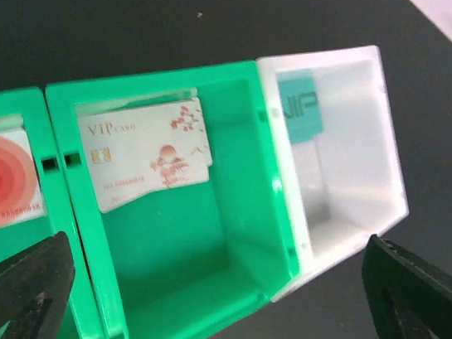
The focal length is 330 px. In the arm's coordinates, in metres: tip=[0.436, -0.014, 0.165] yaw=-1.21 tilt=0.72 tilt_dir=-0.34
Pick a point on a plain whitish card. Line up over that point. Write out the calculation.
Plain whitish card: pixel (143, 150)
Where the gripper would land: (115, 206)
Offset right in the image ≈ 0.017 m
Offset up in the image ≈ 0.039 m
Image right, in the arm's axes = (cos(yaw), sin(yaw)) = (cos(-1.21), sin(-1.21)) = (0.353, -0.936)
Image up, in the arm's axes = (-sin(yaw), cos(yaw)) = (0.936, 0.353)
Move = offset right × image right + offset up × image up = 0.017 × (0.353, -0.936) + 0.039 × (0.936, 0.353) = (0.043, -0.002) m
Goal = tip + move = (0.436, -0.014) + (0.043, -0.002) = (0.479, -0.016) m
Length of the move = √(0.043² + (-0.002)²) = 0.043 m
Lined up before the move (within 0.02 m)? 0.043 ≥ 0.02, so no
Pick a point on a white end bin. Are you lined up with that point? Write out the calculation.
White end bin: pixel (345, 194)
Where the gripper would land: (115, 206)
Offset right in the image ≈ 0.207 m
Offset up in the image ≈ 0.002 m
Image right, in the arm's axes = (cos(yaw), sin(yaw)) = (cos(-1.21), sin(-1.21)) = (0.353, -0.936)
Image up, in the arm's axes = (-sin(yaw), cos(yaw)) = (0.936, 0.353)
Move = offset right × image right + offset up × image up = 0.207 × (0.353, -0.936) + 0.002 × (0.936, 0.353) = (0.075, -0.193) m
Goal = tip + move = (0.436, -0.014) + (0.075, -0.193) = (0.511, -0.207) m
Length of the move = √(0.075² + (-0.193)²) = 0.207 m
Lined up (within 0.02 m)? 0.207 ≥ 0.02, so no
